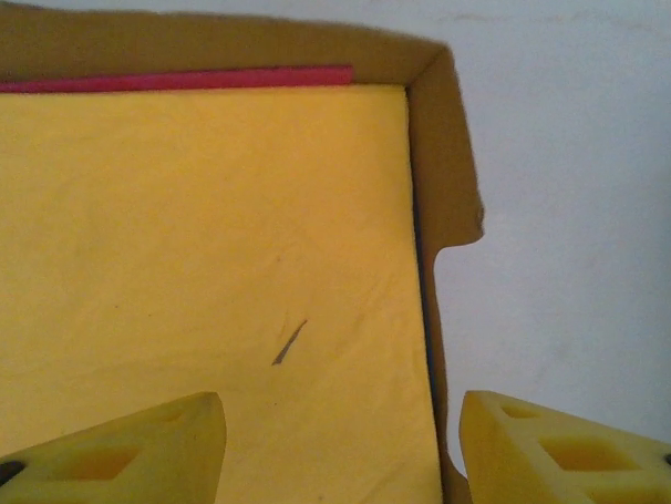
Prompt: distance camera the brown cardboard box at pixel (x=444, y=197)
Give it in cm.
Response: Around 14.8 cm.

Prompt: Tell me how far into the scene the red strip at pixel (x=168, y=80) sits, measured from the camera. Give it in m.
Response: Around 0.135 m.

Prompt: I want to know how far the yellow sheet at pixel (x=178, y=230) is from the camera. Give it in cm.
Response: Around 14.3 cm.

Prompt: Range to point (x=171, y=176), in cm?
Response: Around 14.2 cm.

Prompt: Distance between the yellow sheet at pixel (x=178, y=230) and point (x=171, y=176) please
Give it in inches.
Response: Around 0.7 in.

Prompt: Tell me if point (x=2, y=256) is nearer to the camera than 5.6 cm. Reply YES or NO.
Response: NO.

